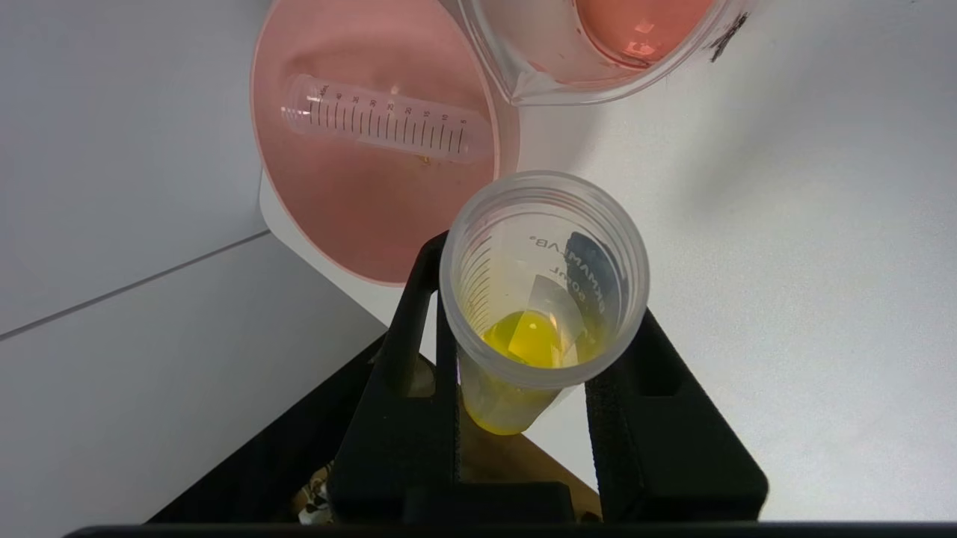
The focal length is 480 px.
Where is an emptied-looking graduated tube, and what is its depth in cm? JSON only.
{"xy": [397, 122], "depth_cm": 24.8}
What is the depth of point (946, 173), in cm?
18.9
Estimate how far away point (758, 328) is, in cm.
24.8
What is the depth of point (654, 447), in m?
0.07
